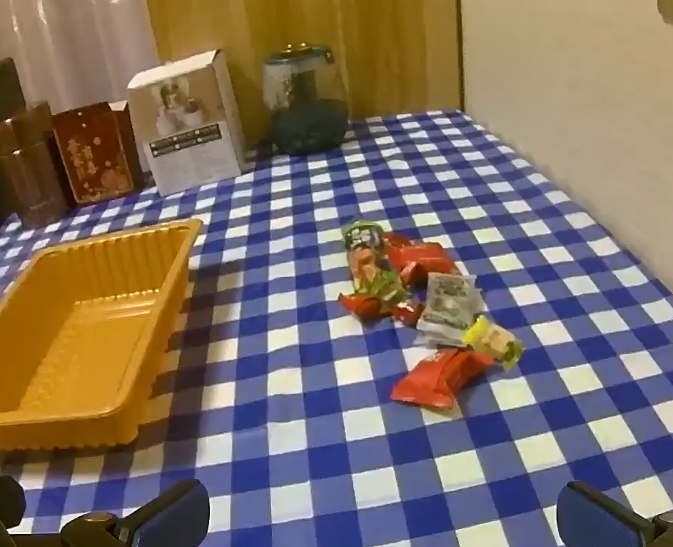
How far off is pixel column 321, row 179 from whoever took this picture, in cm? 72.9 centimetres
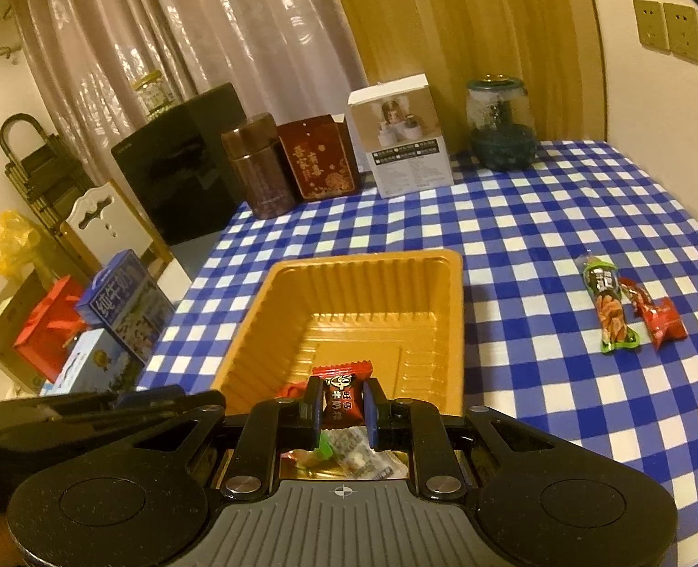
How far off is pixel column 585, row 283 from whoever took this picture, in cm? 31.6 centimetres
